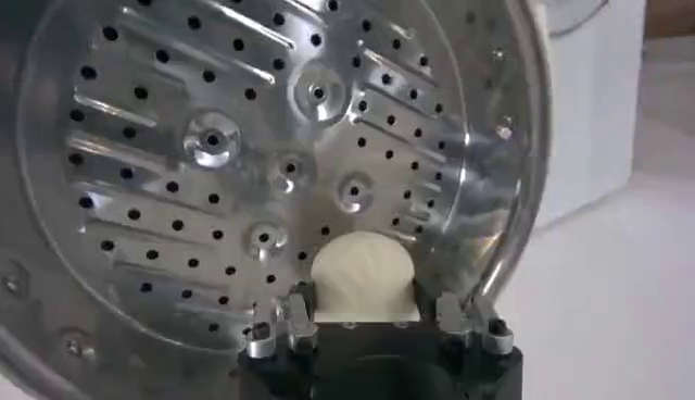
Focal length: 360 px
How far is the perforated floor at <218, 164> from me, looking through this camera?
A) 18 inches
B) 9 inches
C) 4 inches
B
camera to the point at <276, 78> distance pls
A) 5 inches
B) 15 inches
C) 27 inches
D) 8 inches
D
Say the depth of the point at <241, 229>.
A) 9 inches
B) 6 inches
A
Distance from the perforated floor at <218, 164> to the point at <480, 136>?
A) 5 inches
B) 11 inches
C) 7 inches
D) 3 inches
C
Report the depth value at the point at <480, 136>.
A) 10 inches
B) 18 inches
A
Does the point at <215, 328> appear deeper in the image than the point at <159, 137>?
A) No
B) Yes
B
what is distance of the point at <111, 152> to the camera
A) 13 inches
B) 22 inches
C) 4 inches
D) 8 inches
D
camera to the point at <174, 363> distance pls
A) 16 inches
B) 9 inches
B
